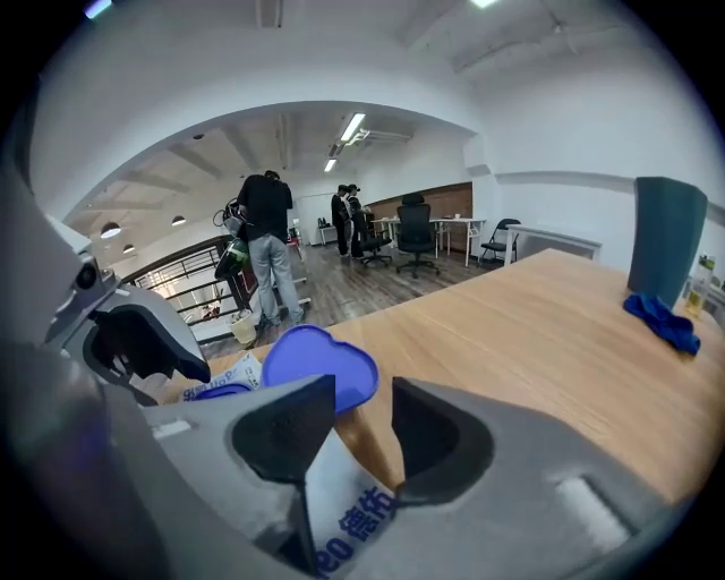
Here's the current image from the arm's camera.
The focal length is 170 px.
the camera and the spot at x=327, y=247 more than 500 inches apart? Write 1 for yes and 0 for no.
0

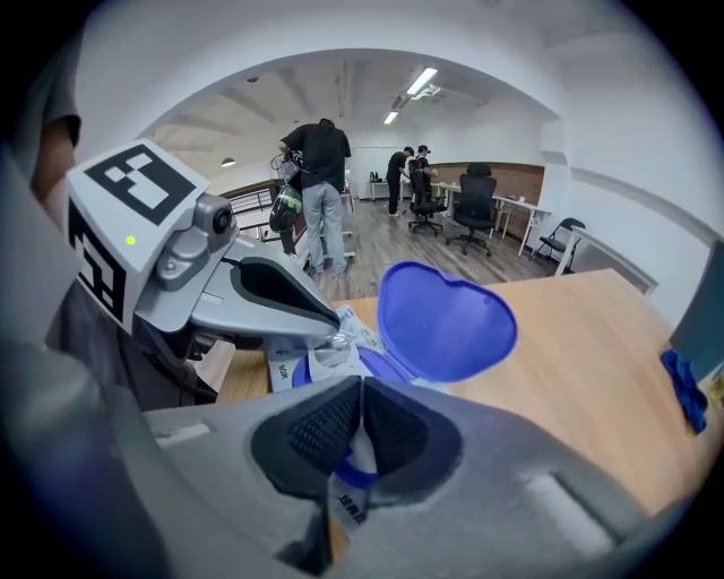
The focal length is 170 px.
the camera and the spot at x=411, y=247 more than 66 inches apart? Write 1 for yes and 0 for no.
1

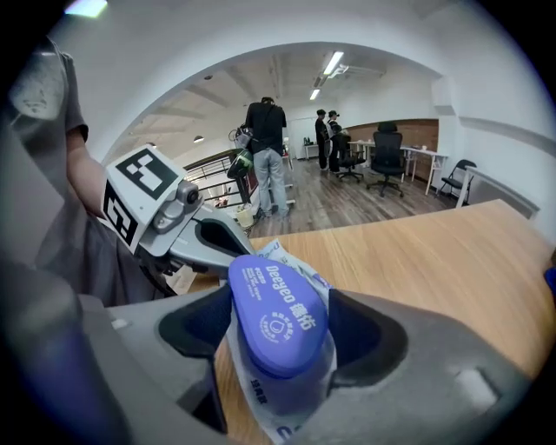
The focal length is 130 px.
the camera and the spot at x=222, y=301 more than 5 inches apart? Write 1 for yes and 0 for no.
0

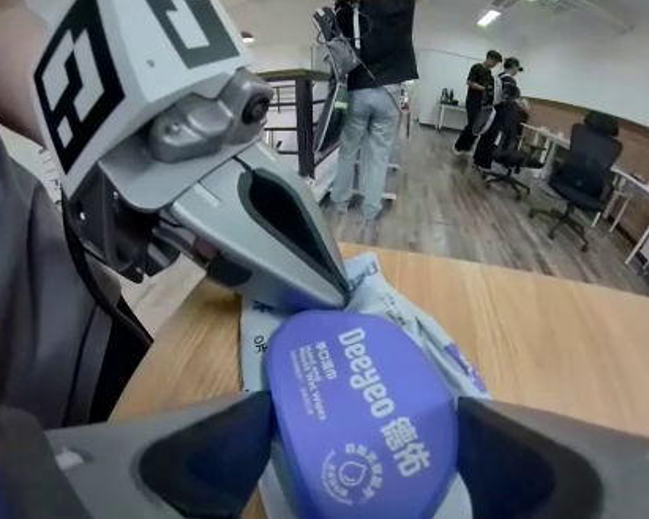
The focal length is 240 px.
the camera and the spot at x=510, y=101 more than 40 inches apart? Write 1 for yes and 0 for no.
1

